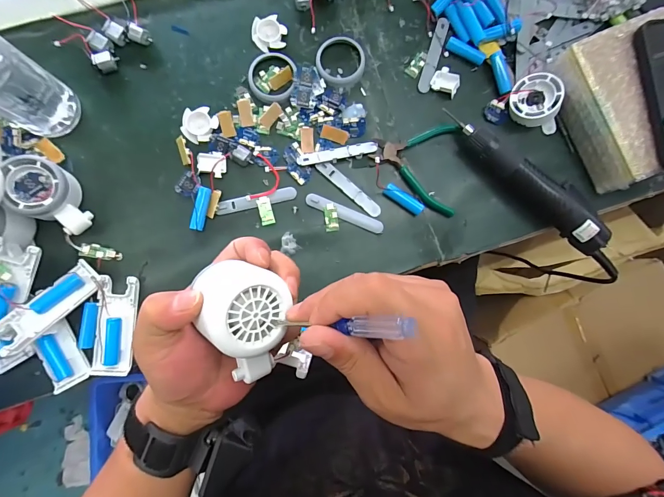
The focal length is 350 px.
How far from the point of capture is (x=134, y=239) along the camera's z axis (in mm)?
395

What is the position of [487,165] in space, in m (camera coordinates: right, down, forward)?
(0.180, -0.096, 0.402)

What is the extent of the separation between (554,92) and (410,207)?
20.4cm

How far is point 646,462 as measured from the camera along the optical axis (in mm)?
281

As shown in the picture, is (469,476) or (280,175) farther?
(280,175)

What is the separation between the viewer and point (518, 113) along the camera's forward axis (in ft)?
1.327

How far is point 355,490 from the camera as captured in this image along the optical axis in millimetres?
264

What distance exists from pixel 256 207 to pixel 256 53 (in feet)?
0.606

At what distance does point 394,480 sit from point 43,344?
0.376 m

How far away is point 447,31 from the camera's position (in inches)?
16.76

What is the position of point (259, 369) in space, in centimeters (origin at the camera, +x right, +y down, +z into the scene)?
(-5.1, 8.5, 24.6)

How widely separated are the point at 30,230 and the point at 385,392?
0.415 metres

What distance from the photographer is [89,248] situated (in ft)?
1.235

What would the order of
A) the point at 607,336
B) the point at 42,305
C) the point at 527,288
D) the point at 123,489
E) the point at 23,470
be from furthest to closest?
the point at 23,470 → the point at 607,336 → the point at 527,288 → the point at 42,305 → the point at 123,489

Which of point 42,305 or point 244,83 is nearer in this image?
point 42,305

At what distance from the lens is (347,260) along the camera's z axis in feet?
1.341

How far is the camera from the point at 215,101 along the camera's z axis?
41.1cm

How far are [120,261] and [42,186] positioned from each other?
0.336ft

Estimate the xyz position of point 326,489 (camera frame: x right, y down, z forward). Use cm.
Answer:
(-0.4, 18.8, 27.1)

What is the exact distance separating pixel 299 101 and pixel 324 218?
140 mm

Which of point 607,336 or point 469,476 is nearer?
point 469,476

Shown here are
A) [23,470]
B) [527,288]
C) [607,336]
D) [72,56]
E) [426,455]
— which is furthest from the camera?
[23,470]

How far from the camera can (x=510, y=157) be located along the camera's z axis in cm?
38.6
